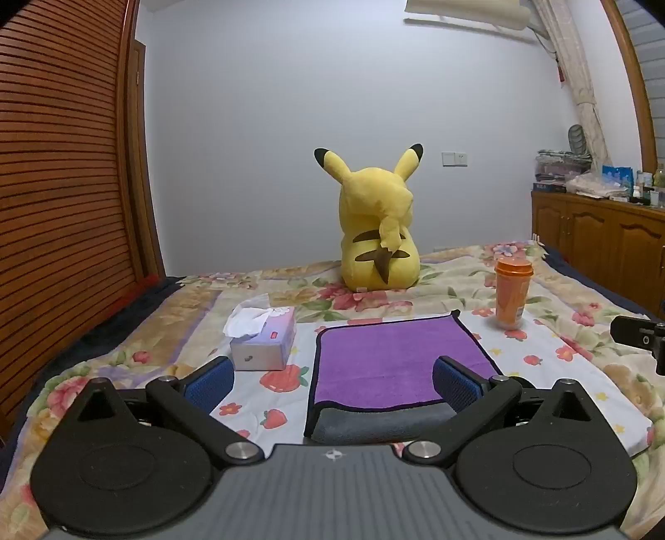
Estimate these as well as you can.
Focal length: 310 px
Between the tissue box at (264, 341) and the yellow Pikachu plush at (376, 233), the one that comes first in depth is the tissue box.
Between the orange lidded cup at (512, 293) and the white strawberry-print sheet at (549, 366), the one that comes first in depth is the white strawberry-print sheet.
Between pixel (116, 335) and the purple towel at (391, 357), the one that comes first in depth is the purple towel at (391, 357).
